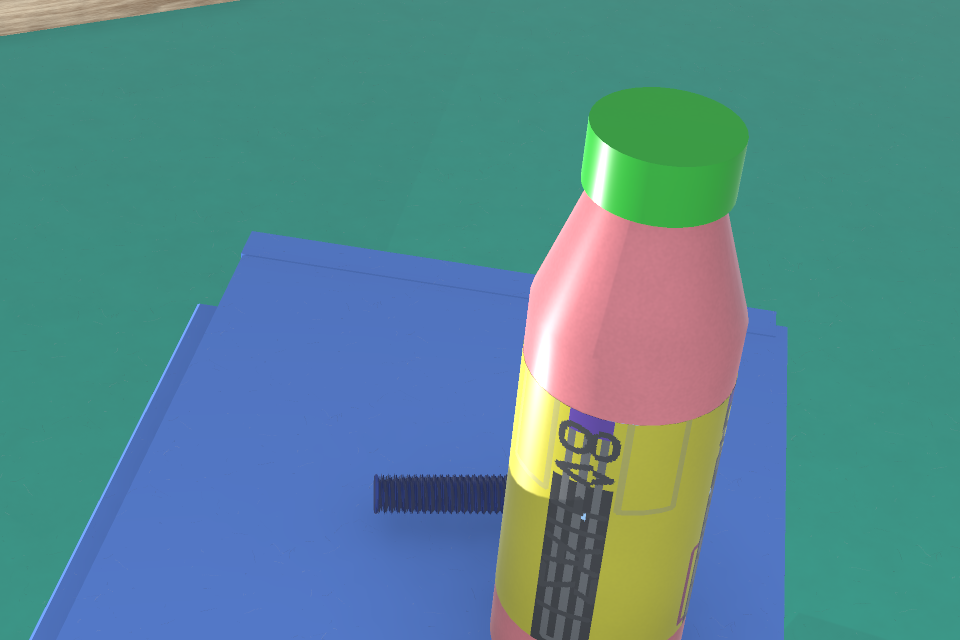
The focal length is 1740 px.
Tell me the distance between the camera and the spot at pixel (798, 76). (in feet) Number only.
11.5

Tell me the distance between the camera and the bottle at (626, 378). (in feet) Number only.
1.1

Tell me the distance between the camera and the spot at pixel (111, 333). (in feet) Number only.
8.6

